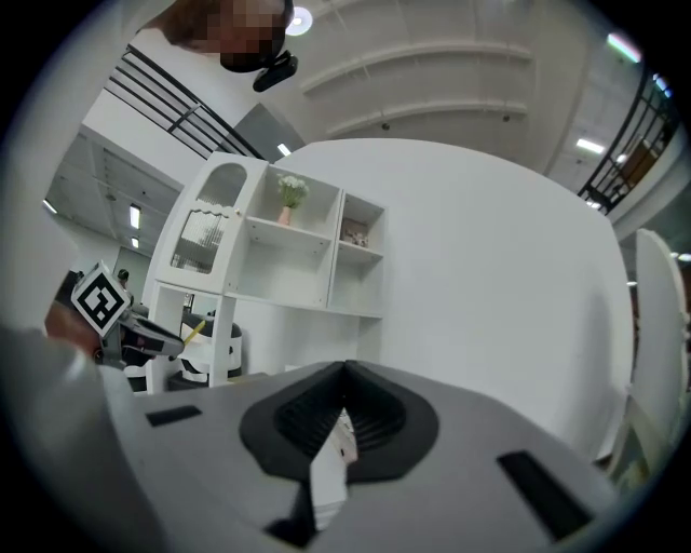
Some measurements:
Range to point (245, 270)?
About 752 millimetres.
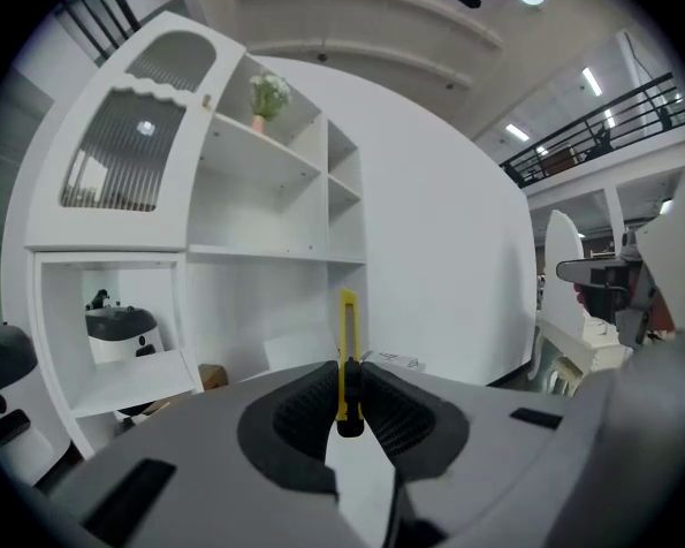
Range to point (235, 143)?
About 362 millimetres.
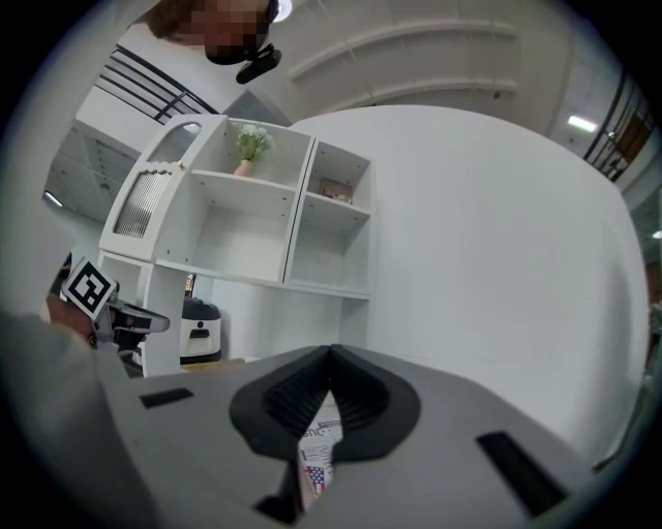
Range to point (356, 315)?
About 566 millimetres.
